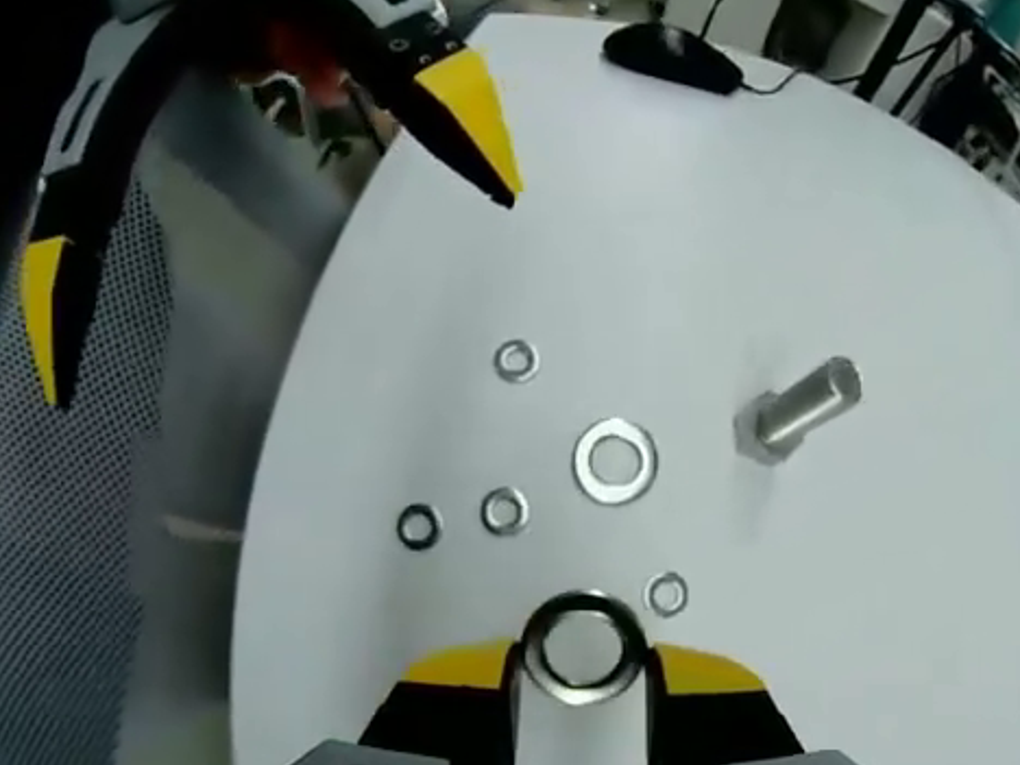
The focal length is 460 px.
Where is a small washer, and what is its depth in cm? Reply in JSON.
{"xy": [604, 491], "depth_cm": 19.2}
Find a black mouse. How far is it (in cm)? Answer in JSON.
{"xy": [633, 53], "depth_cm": 25.6}
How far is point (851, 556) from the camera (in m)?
0.192
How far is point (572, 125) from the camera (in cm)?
24.7
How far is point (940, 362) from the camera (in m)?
0.223
